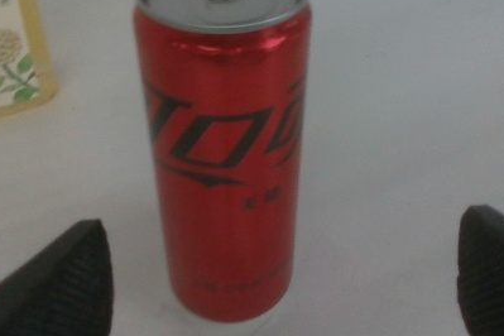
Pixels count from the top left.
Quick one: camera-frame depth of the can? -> Roughly 180 mm.
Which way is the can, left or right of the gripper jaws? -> I'd say left.
